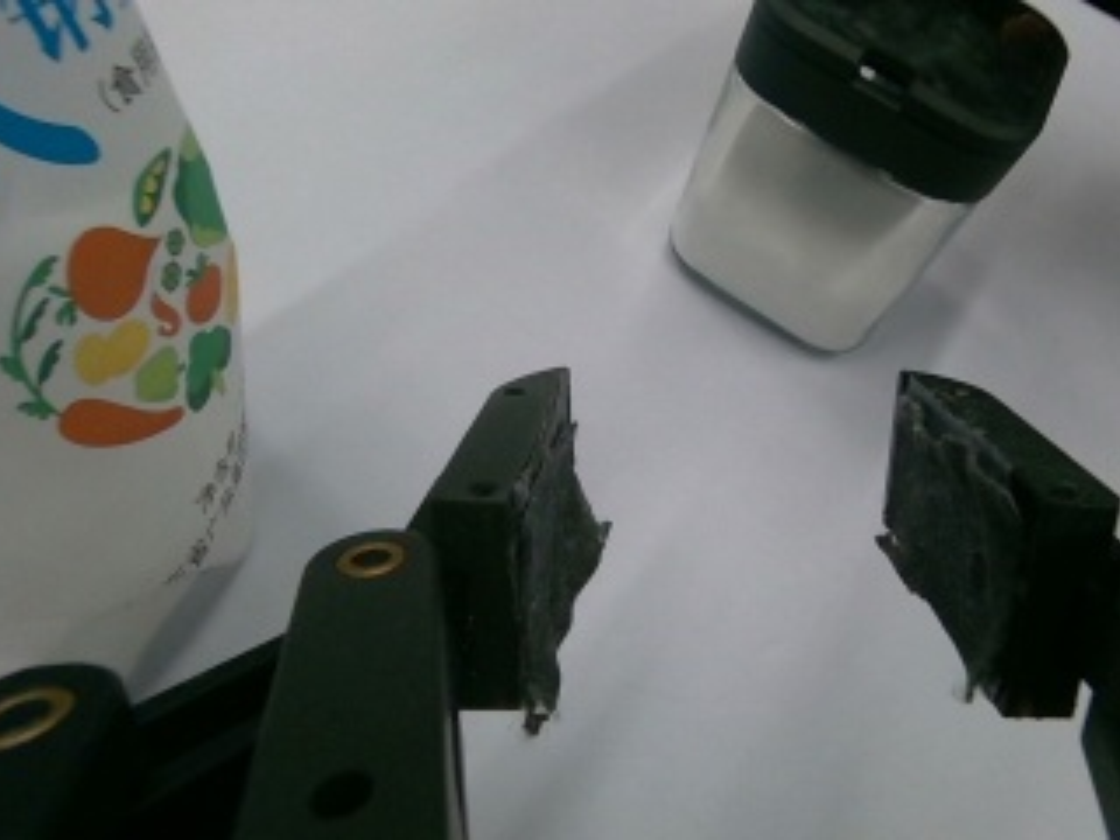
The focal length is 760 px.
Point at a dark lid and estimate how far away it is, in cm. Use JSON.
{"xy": [918, 78], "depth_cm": 16.9}
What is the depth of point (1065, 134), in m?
0.349
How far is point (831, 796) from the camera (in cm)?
16.6
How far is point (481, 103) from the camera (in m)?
0.258
